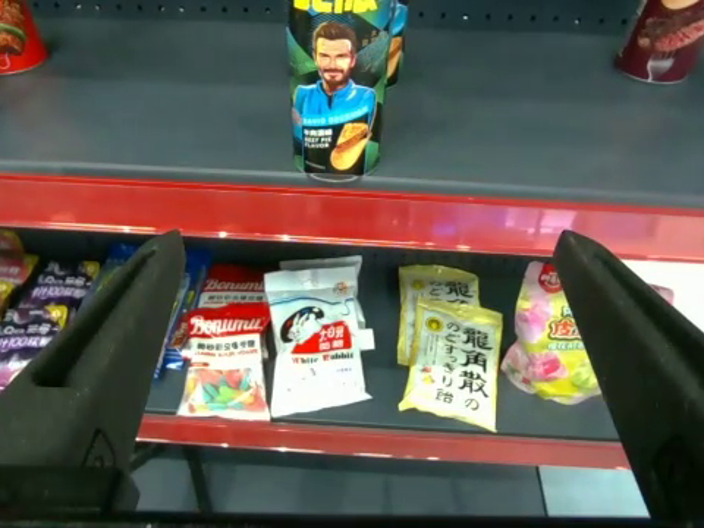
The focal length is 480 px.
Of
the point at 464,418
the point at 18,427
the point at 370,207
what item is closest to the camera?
the point at 18,427

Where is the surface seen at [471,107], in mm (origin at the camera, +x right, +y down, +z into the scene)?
(107, -139, 438)

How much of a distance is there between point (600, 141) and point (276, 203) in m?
0.271

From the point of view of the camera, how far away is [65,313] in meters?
0.746

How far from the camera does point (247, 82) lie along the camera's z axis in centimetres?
45.9

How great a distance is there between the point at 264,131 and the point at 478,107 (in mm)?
192

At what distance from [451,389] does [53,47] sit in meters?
0.640

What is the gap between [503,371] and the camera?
2.382 ft

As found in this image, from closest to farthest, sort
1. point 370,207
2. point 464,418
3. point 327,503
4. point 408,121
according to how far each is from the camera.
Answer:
point 370,207 → point 408,121 → point 464,418 → point 327,503

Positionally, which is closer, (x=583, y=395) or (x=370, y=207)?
(x=370, y=207)

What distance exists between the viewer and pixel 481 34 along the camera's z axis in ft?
1.850

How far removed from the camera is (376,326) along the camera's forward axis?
2.533ft

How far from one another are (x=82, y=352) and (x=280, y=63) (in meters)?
0.459

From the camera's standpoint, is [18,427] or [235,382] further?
[235,382]

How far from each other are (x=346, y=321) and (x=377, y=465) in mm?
444

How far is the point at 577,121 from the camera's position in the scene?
42.9 centimetres

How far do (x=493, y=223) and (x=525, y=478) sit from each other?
838mm

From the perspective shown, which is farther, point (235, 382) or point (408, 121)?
point (235, 382)

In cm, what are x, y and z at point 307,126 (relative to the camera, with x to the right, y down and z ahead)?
(-3.0, -9.1, 32.3)

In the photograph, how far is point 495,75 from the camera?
48.8 cm

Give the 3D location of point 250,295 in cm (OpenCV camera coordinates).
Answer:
(-16.2, 5.2, 76.9)

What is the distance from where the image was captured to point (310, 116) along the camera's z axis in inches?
12.46

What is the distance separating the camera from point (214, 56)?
501 mm
